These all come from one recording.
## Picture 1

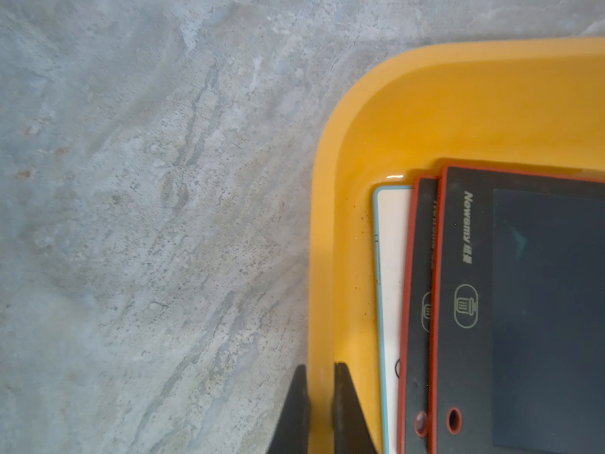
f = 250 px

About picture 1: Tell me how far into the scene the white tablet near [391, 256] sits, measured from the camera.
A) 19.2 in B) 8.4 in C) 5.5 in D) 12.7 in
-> C
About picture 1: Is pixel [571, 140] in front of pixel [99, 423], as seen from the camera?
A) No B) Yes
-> B
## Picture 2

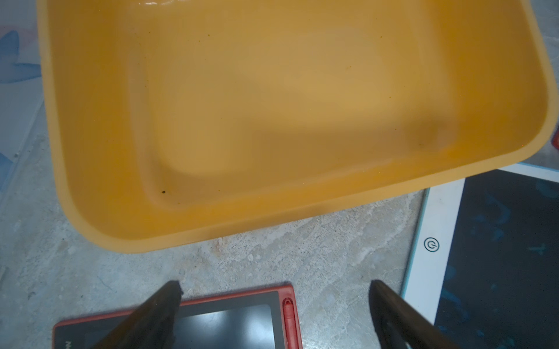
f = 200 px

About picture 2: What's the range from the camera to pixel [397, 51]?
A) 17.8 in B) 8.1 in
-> B
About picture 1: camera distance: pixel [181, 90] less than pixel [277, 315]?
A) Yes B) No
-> B
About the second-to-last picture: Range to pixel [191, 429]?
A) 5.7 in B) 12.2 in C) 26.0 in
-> A
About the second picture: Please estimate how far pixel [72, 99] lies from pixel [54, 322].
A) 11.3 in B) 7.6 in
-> B
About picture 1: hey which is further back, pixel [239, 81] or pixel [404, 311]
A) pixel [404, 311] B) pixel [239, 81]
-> B
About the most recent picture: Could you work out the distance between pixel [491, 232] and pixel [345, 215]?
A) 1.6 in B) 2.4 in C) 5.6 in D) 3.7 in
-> C
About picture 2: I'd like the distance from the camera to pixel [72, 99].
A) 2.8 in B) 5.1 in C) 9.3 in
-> B
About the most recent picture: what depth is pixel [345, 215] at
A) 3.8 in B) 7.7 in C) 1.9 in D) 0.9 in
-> B
